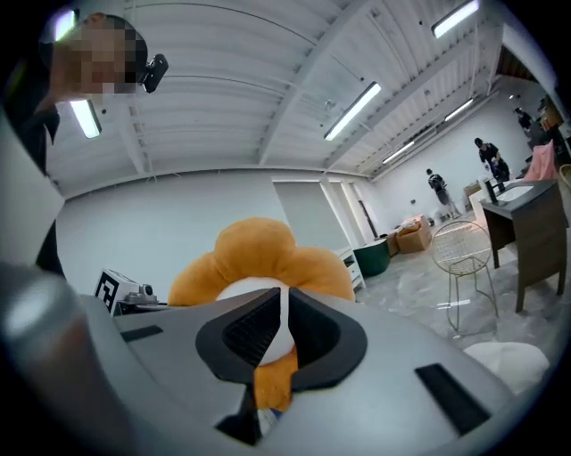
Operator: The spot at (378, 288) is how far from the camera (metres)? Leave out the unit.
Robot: 1.73
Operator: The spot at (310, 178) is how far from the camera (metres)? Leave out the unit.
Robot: 3.16
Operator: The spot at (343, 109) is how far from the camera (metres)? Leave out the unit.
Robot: 1.76
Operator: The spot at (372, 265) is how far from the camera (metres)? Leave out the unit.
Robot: 2.26
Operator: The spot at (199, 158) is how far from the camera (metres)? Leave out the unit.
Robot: 1.77
